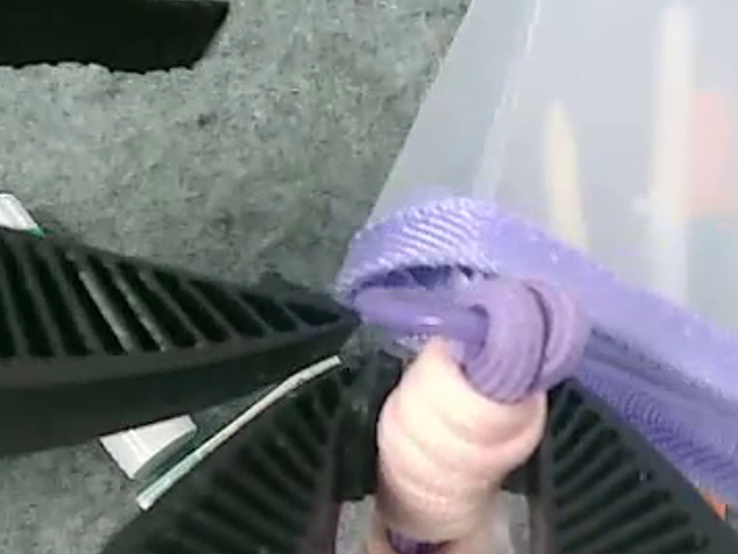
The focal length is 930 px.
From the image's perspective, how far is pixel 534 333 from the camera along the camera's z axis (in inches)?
4.32

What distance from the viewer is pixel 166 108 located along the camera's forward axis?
28.0cm

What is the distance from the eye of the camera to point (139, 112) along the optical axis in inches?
10.99

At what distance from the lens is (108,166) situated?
27.6cm

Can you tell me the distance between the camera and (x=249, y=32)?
0.285 meters

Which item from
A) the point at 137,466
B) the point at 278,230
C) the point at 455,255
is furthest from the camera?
the point at 278,230

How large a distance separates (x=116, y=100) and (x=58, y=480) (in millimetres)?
106

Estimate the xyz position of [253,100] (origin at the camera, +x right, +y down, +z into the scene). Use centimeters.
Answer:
(-3.4, -5.2, 28.0)

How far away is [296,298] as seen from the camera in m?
0.130

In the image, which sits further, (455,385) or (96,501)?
(96,501)

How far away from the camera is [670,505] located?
0.316ft

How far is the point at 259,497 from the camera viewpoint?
0.326 ft

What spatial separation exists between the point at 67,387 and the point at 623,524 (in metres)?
0.059

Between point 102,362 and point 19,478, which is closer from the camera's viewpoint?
point 102,362

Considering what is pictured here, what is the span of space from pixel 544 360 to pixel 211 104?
191 mm

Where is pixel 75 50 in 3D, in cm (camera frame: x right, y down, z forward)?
(-4.3, -3.4, 14.5)

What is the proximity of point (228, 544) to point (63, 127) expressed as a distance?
8.28 inches
